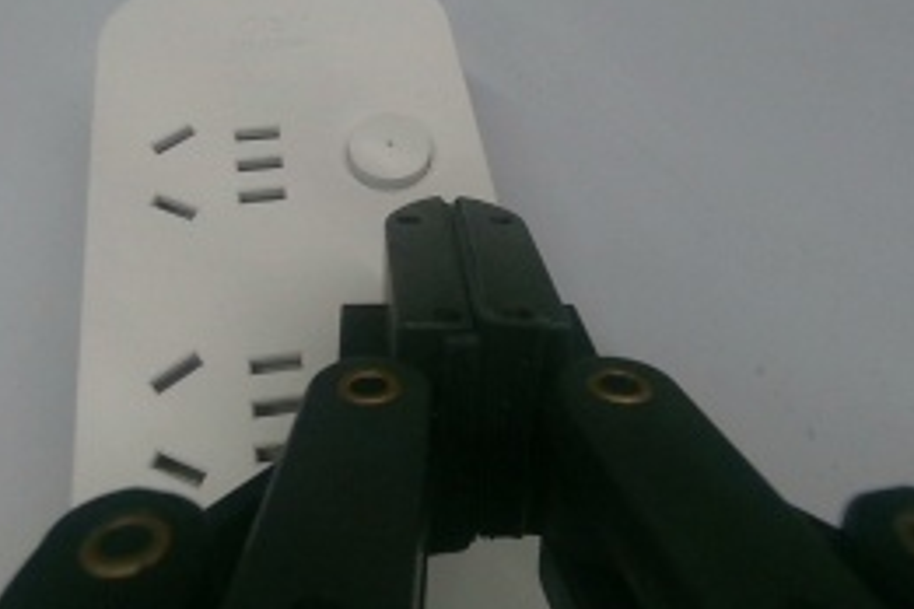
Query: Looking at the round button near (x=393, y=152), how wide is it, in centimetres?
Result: Probably around 1.4 cm.
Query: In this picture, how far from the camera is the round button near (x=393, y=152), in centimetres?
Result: Roughly 12.7 cm.
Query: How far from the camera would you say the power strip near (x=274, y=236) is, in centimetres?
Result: I'd estimate 11.9 cm.
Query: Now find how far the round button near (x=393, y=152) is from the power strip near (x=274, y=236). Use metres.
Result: About 0.025 m.
